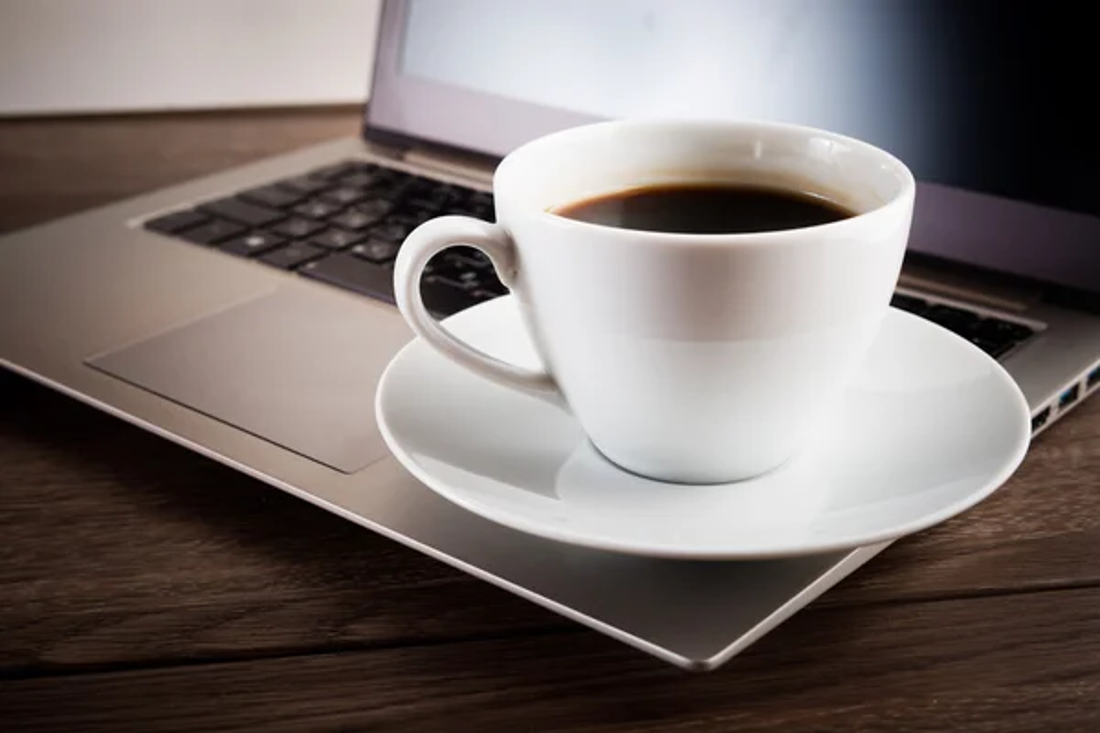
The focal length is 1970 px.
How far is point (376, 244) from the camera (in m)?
0.575
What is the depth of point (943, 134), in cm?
53.1
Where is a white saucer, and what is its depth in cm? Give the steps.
Pixel: (800, 506)
Edges: (393, 451), (1025, 451)
Span in the image = 1025 - 393 = 632 px
Physical span ~ 13.6 cm
Distance = focal length * physical span / span in the image = 1970 * 13.6 / 632 = 42.4 cm
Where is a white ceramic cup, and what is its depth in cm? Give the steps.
Pixel: (684, 297)
Edges: (398, 290), (893, 286)
Span in the image = sqrt((893 - 398)**2 + (290 - 286)**2) = 495 px
Physical span ~ 10.5 cm
Distance = focal length * physical span / span in the image = 1970 * 10.5 / 495 = 41.8 cm
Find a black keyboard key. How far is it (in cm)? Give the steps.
Pixel: (352, 275)
Edges: (307, 264), (393, 286)
Span in the image = sqrt((393 - 307)**2 + (286 - 264)**2) = 89 px
Physical span ~ 2.5 cm
Distance = focal length * physical span / span in the image = 1970 * 2.5 / 89 = 55.3 cm
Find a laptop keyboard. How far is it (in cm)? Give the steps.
Pixel: (387, 213)
Edges: (153, 220), (1033, 330)
Span in the image = sqrt((1033 - 153)**2 + (330 - 220)**2) = 887 px
Physical span ~ 26.8 cm
Distance = focal length * physical span / span in the image = 1970 * 26.8 / 887 = 59.5 cm
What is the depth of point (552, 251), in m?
0.410
